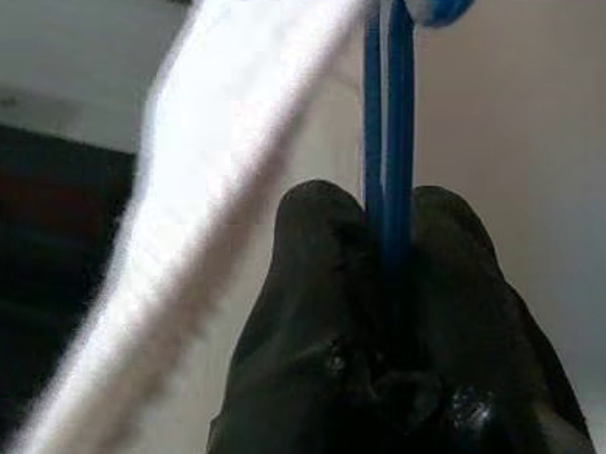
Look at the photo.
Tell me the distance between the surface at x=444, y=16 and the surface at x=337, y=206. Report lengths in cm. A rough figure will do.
Just about 3 cm.

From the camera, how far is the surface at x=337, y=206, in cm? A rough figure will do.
I'd say 8 cm.

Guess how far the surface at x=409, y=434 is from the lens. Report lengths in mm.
It's 63 mm away.

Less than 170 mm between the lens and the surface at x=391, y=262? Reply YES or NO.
YES

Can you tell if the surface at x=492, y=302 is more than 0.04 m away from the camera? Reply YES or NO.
YES

